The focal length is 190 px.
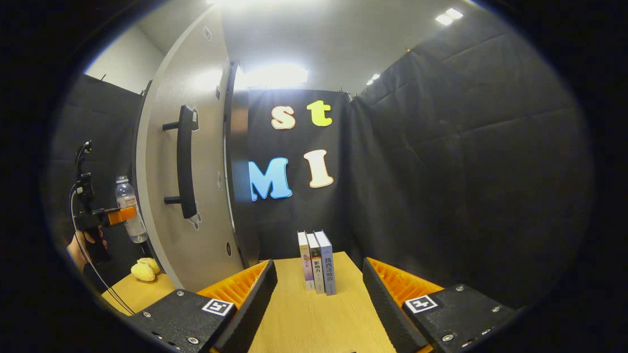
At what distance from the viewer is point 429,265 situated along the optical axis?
58.2cm

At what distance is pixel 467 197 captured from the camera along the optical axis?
479mm

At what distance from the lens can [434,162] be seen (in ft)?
2.07

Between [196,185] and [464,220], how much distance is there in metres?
0.81

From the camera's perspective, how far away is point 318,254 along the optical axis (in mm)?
519

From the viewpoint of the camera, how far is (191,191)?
17.5 cm

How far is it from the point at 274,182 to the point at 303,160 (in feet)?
0.81

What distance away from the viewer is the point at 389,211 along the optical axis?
867mm

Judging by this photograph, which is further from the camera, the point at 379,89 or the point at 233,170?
the point at 379,89

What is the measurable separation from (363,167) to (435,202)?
536 mm

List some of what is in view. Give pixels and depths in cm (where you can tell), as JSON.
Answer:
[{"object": "bottle", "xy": [135, 228]}, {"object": "yellow plush toy", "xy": [145, 268]}, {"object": "black bar handle", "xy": [184, 168], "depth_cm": 16.7}, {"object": "pale wooden bench", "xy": [305, 323]}]

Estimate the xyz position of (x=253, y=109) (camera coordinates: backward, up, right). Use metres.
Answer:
(-1.177, 0.551, -0.439)

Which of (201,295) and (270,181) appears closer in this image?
(201,295)

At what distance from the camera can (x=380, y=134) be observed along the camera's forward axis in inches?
38.32

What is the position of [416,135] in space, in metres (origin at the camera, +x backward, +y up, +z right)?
(-0.711, 0.215, 0.469)

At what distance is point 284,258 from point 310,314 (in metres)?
0.61

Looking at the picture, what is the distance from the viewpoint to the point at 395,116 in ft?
2.74
